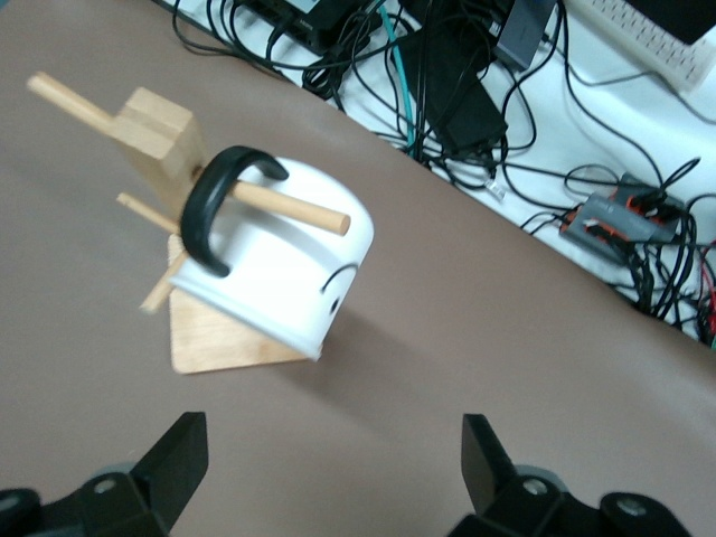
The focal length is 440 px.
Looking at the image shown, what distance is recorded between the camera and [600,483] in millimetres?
498

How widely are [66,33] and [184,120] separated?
535 mm

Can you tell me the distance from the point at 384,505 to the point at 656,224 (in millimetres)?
483

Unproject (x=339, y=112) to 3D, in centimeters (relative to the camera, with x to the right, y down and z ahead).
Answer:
(-2.9, -21.0, 56.6)

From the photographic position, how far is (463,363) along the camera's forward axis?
51.1 cm

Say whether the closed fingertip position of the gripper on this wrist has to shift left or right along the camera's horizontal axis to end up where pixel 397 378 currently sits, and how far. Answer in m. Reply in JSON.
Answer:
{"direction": "right", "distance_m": 0.052}

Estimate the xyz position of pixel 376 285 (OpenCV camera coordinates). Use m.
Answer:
(0.018, 0.015, 0.519)

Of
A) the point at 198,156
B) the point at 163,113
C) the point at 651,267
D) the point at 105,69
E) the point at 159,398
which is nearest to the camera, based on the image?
the point at 163,113

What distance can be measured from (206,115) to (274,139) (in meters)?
0.090

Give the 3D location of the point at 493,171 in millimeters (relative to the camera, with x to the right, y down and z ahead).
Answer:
(178, -137, 582)

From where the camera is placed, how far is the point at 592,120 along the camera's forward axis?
63.3 cm

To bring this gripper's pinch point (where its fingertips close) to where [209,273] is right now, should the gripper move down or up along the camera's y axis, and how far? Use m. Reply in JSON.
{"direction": "up", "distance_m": 0.062}

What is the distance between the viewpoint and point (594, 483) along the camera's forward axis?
49.7 centimetres

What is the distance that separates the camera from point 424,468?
475 mm

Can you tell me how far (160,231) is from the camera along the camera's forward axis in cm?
50.0

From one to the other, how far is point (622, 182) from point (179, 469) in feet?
2.003

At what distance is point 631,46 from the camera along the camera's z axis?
25.73 inches

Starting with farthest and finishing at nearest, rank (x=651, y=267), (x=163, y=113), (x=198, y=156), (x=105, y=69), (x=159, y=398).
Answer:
1. (x=651, y=267)
2. (x=105, y=69)
3. (x=159, y=398)
4. (x=198, y=156)
5. (x=163, y=113)

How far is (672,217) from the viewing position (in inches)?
21.82

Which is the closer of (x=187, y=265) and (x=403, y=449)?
(x=187, y=265)

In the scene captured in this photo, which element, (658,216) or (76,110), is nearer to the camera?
(76,110)

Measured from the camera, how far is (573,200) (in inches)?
23.39

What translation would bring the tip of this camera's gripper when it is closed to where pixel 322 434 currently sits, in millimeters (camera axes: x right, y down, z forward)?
(-32, 113, 305)

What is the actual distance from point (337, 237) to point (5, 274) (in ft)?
1.458

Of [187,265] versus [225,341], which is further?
[225,341]

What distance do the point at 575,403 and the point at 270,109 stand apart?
52.6cm

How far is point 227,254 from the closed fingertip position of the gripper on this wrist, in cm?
9.9
